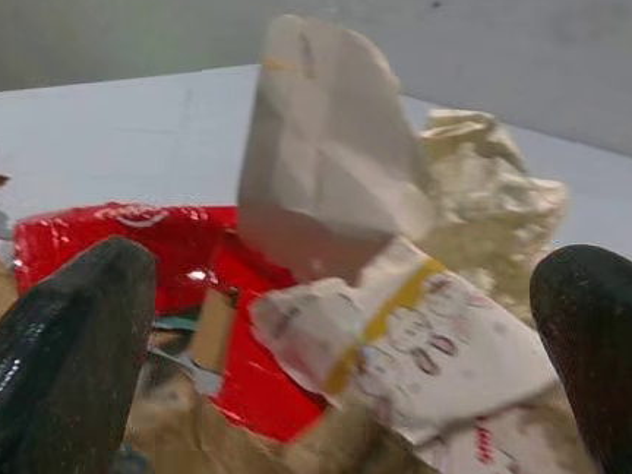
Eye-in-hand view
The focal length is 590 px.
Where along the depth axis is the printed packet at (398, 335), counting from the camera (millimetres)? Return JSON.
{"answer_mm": 199}
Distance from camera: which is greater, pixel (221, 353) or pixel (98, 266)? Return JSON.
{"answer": "pixel (221, 353)"}
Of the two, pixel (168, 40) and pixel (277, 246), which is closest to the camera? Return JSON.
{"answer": "pixel (277, 246)"}
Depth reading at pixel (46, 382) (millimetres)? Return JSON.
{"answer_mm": 61}
